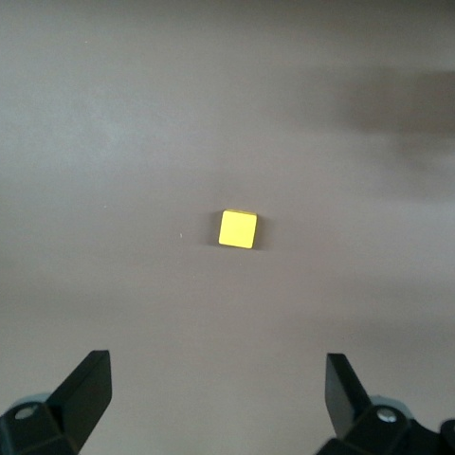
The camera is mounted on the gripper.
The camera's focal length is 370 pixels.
What planar nudge makes the fingers point straight at the small bright yellow cube @ (x=238, y=227)?
Slide 0 cm to the right and 2 cm up.
how far ahead of the gripper tips is the small bright yellow cube @ (x=238, y=227) along its axis
38 cm along the approach axis.
